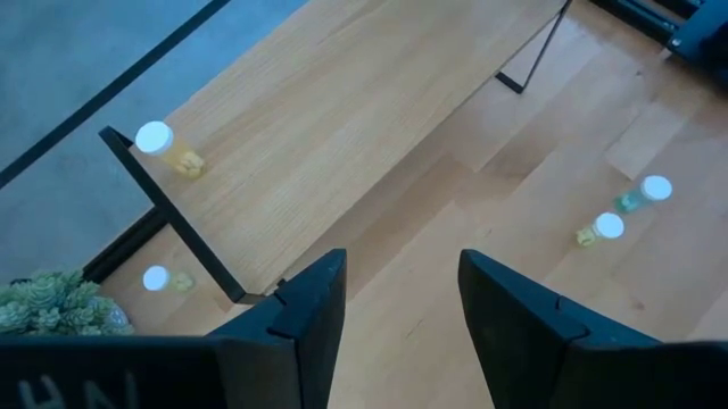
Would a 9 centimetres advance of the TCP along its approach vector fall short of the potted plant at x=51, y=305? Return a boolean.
True
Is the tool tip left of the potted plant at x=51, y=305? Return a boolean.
False
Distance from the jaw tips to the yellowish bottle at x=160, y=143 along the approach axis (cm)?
17.6 centimetres.
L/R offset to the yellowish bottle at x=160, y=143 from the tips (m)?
0.164 metres left.
